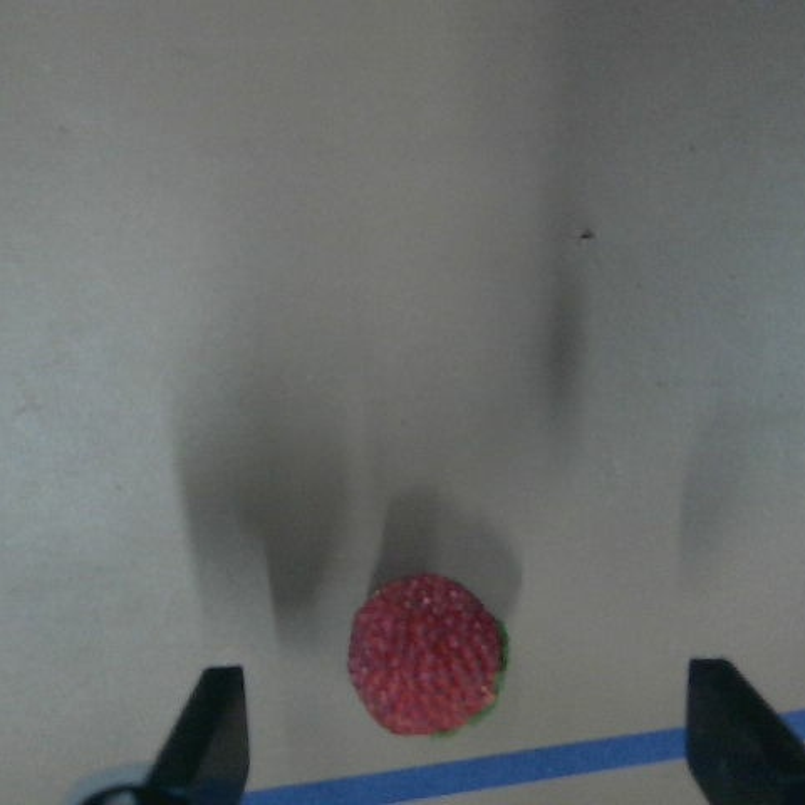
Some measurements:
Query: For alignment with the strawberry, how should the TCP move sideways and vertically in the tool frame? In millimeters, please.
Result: Adjust 7 millimeters to the left and 9 millimeters up.
